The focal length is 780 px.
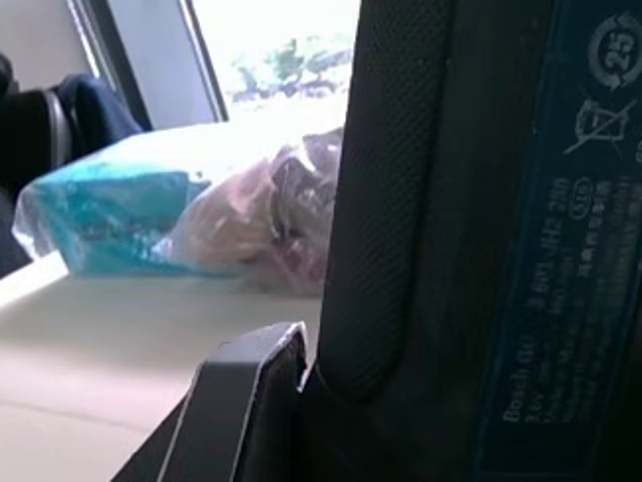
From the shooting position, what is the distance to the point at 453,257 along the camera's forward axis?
2.69 inches

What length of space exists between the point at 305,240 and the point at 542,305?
47.5 cm

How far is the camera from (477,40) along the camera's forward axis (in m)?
0.065

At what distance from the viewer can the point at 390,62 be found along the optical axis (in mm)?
70

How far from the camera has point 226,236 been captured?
570 mm

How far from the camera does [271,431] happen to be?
75mm

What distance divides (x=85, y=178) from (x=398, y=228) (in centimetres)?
65.6

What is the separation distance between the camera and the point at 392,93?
0.228 feet

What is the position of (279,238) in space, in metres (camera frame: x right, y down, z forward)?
(-0.028, -0.001, 0.550)

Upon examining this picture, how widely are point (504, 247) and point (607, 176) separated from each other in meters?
0.011

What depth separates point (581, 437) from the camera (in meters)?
0.071

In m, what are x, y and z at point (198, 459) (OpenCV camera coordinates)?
(-0.011, 0.019, 0.066)

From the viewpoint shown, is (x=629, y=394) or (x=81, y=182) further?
(x=81, y=182)

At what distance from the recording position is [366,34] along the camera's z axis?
0.072 m

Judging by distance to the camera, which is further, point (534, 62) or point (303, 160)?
point (303, 160)

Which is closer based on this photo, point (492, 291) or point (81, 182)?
point (492, 291)

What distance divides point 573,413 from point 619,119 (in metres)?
0.027

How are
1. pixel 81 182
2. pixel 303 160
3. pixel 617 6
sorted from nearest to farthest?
pixel 617 6
pixel 303 160
pixel 81 182

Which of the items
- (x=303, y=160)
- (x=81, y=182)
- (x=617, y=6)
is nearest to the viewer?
(x=617, y=6)

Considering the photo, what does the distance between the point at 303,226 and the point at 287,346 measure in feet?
1.495

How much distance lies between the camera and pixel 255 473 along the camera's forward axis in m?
0.068

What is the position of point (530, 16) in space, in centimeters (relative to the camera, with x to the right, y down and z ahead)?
(1.7, -1.8, 6.3)
